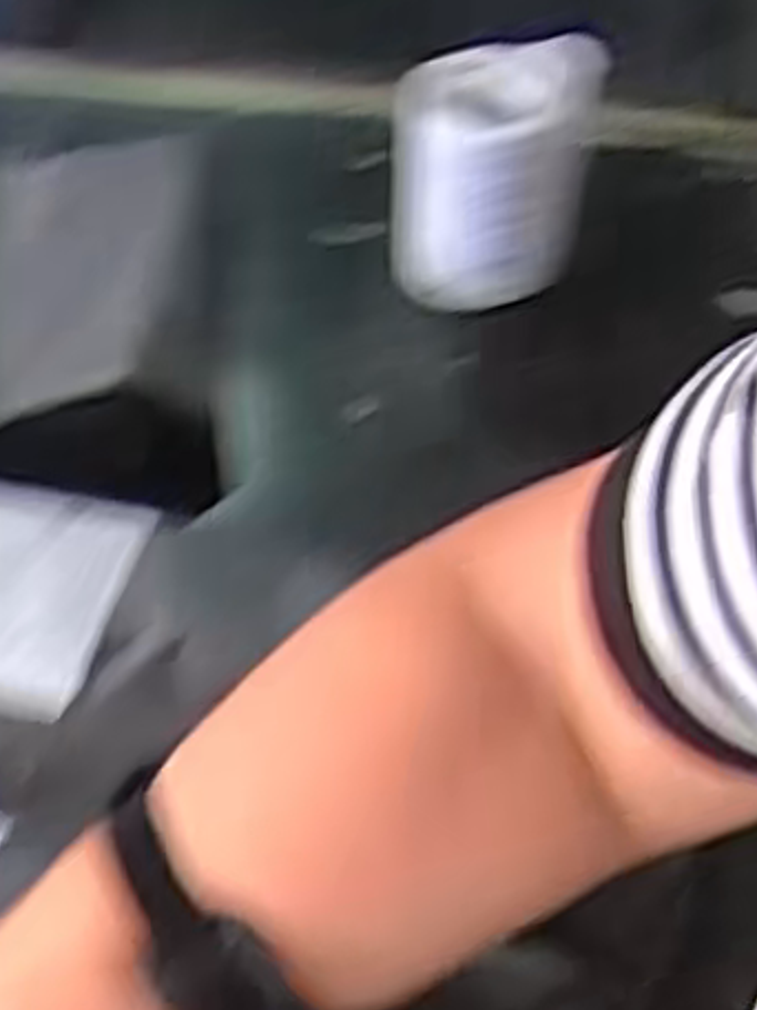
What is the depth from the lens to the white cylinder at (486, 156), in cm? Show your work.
Edge pixels: (497, 42), (497, 309)
True size parallel to the image plane: about 13.1 cm
Size in the image = 309 - 42 = 267 px
Focal length: about 1590 px
Depth = focal length * true size / size in the image = 1590 * 13.1 / 267 = 78.0 cm
